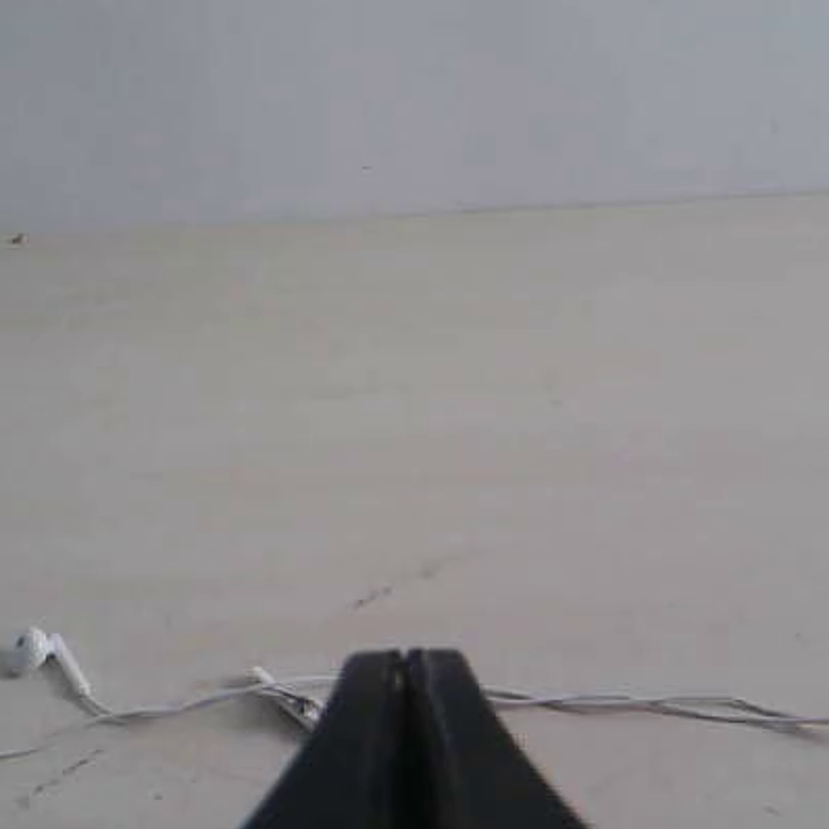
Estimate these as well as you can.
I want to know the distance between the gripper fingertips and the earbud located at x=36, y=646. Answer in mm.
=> 275 mm
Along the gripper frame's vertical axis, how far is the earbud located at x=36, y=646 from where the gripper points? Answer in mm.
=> 119 mm down
